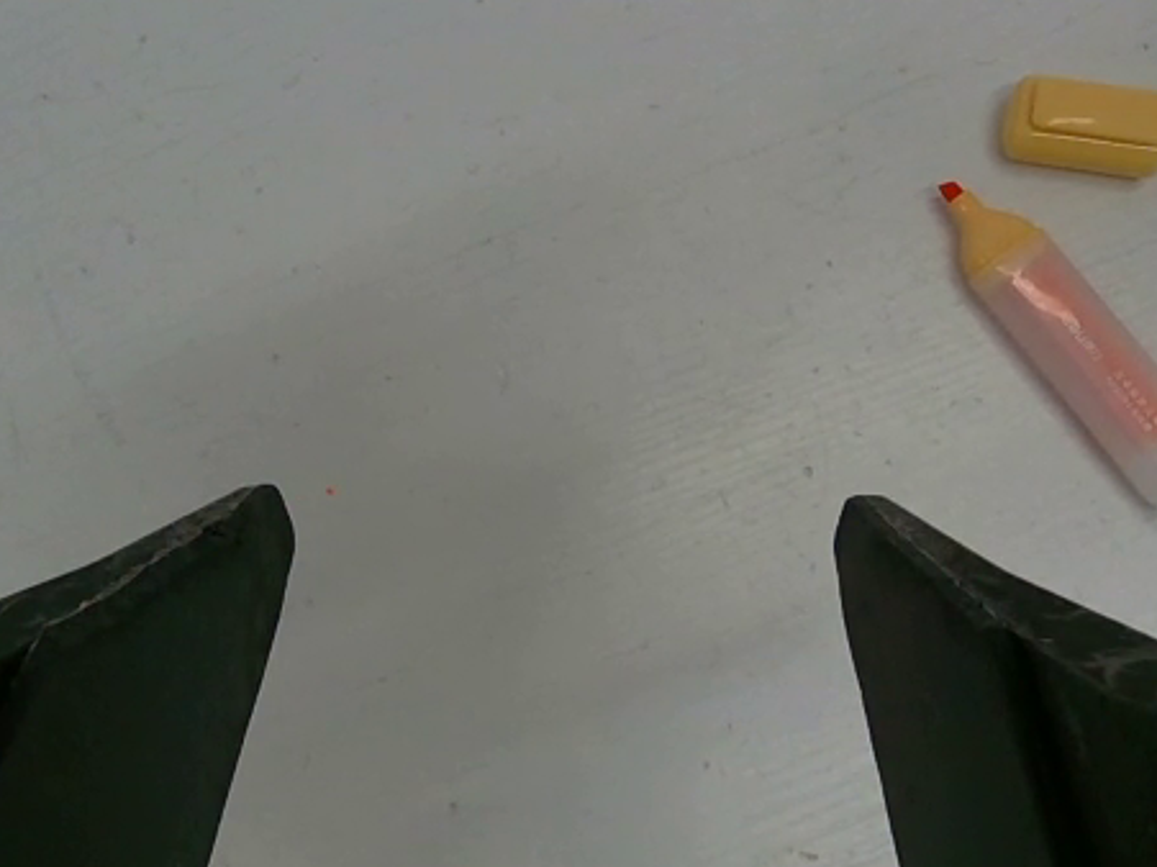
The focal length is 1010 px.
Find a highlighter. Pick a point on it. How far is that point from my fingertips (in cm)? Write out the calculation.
Where the fingertips would meet: pixel (557, 515), depth: about 14.9 cm
Highlighter: pixel (1055, 316), depth: about 26.1 cm
Forward = object depth - fingertip depth = 26.1 - 14.9 = 11.2 cm
Right of the fingertips: about 12.6 cm
Down from the fingertips: about -3.9 cm
Distance = sqrt(forward^2 + right^2 + down^2) = sqrt(11.2^2 + 12.6^2 + (-3.9)^2) = 17.3 cm
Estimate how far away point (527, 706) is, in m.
0.273
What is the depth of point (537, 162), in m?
0.299
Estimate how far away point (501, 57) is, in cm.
30.6
